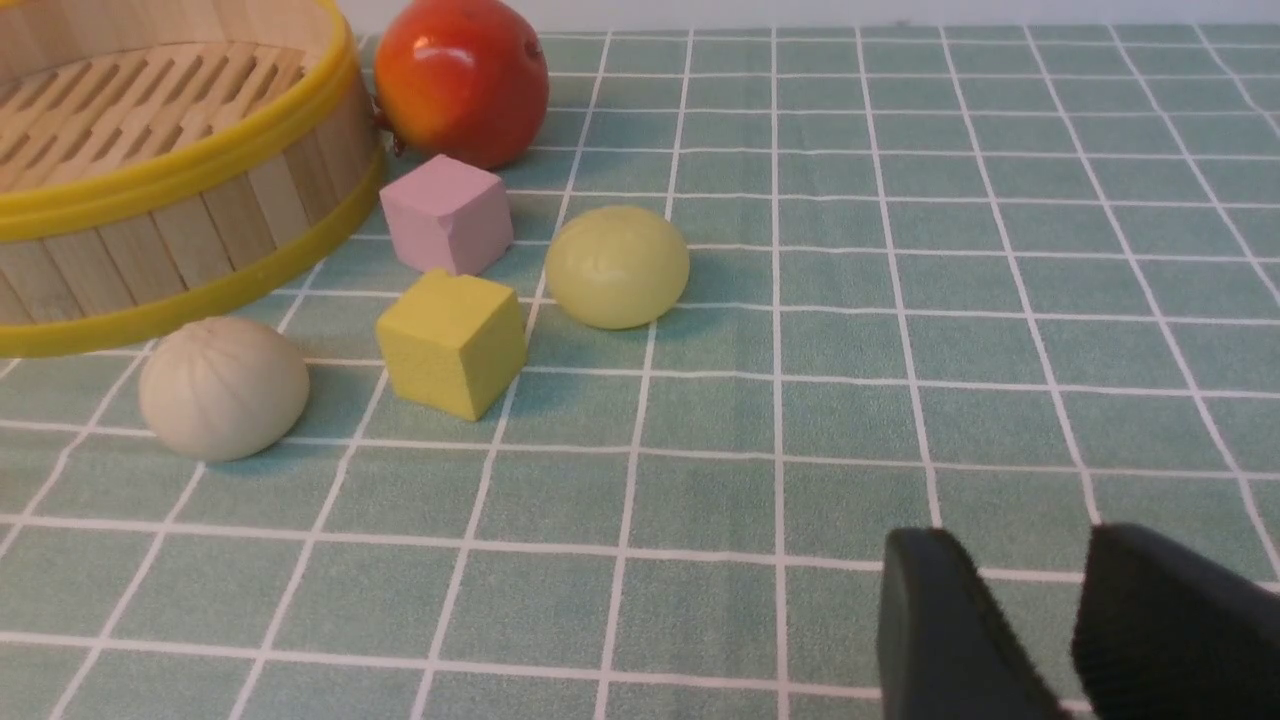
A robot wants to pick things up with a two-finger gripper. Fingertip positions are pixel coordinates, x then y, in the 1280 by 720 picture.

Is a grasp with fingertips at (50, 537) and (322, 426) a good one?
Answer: No

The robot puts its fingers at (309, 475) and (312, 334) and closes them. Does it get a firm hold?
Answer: No

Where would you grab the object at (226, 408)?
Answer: [[107, 460], [356, 361]]

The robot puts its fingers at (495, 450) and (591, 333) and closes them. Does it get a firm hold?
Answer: No

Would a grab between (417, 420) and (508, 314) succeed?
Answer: Yes

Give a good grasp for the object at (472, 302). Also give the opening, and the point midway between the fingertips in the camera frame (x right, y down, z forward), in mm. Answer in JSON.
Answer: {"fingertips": [[364, 412], [544, 314]], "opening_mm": 75, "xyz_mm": [-72, -6, 327]}

